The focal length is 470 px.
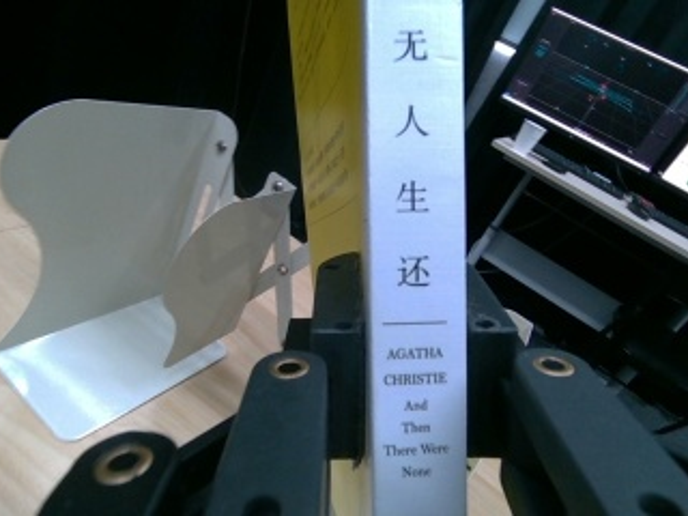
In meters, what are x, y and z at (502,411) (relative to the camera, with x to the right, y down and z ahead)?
(0.025, 0.025, 0.074)

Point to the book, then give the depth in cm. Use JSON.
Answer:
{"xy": [413, 216], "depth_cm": 6.9}

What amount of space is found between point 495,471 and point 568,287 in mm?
1663

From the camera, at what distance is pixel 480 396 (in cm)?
7.6

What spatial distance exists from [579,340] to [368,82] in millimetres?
2161

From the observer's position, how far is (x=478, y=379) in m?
0.075

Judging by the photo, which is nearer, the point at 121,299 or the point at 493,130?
the point at 121,299

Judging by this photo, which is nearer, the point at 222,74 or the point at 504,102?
the point at 222,74

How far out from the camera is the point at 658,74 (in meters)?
1.599

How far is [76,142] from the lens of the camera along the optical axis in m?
0.263

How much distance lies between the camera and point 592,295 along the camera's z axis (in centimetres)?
182.9

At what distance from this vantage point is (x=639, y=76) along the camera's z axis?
1.627m

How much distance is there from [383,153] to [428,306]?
24mm

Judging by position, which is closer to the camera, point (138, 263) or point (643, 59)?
point (138, 263)

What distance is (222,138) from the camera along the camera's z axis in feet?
1.111

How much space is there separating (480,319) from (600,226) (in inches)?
75.95

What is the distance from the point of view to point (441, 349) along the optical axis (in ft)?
0.233

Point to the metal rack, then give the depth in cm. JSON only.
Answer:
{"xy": [121, 267], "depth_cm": 35.0}

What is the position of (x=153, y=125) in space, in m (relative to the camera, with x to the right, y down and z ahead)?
(-0.121, -0.084, 0.299)
